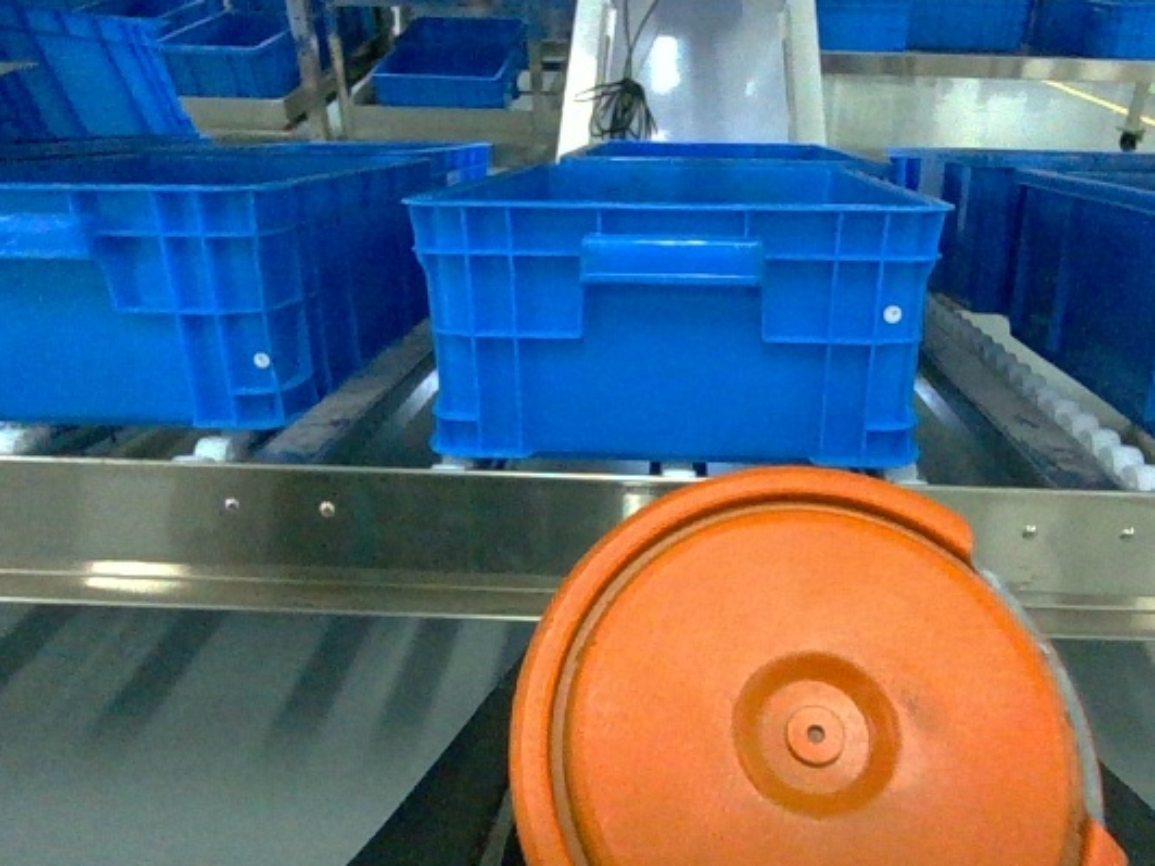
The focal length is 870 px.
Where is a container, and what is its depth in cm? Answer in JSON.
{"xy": [155, 289], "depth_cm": 56.0}
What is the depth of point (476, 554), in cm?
52.2
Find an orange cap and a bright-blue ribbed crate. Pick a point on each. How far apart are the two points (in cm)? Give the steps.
Orange cap: pixel (797, 752), depth ≈ 6.5 cm
Bright-blue ribbed crate: pixel (663, 311), depth ≈ 52.5 cm
Offset across the image ≈ 11.5 cm
Depth offset = 52.5 - 6.5 = 46.0 cm
Total distance = √(offset across the image² + depth offset²) = √(11.5² + 46.0²) = 47.4 cm
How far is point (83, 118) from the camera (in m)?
1.095
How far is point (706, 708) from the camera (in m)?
0.066
